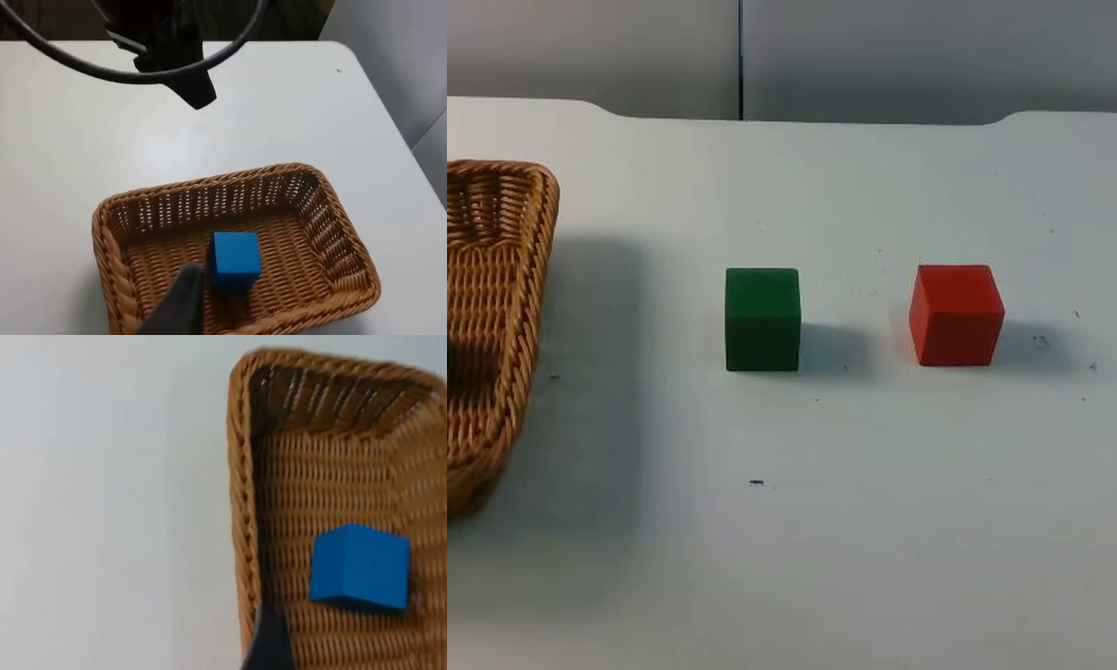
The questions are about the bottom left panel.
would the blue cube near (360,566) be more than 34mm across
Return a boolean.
True
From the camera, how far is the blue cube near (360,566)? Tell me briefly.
The z-distance from the camera to the blue cube near (360,566) is 304mm.
